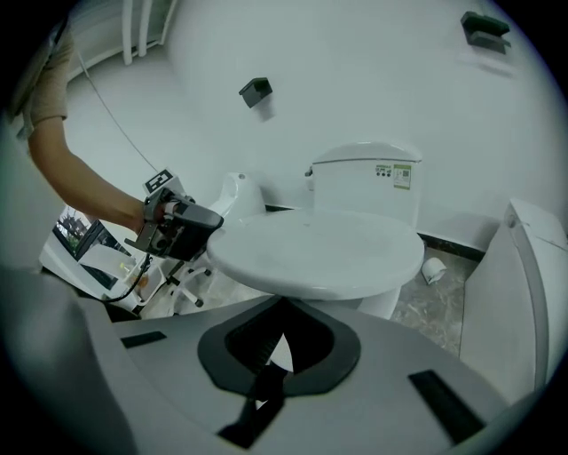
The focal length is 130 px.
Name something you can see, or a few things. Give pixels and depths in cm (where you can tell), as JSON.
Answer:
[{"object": "lid", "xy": [319, 250]}, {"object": "cistern", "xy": [366, 182], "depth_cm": 39.4}, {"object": "toilet roll", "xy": [433, 269]}]

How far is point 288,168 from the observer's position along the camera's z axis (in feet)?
3.217

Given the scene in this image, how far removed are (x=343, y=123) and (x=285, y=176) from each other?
607 millimetres

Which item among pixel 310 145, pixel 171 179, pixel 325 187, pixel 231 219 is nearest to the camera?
pixel 171 179

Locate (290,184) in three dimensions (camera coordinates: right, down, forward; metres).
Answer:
(0.045, -0.374, 1.091)

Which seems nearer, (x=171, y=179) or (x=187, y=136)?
(x=171, y=179)

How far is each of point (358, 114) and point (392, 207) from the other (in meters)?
0.469

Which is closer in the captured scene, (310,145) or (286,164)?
(310,145)

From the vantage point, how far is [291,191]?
1142 millimetres

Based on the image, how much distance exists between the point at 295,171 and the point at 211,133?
3.803 ft

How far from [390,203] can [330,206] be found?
0.735 feet

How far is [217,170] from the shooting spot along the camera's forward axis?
149.1cm

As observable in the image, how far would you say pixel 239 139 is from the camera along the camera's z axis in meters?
1.060

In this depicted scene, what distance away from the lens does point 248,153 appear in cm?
112.9

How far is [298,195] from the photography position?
3.699 ft

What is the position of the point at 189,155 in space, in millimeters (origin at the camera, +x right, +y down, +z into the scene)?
(-1086, -830, 1223)

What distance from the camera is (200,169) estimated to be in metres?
1.350

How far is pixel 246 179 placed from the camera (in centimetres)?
99.2
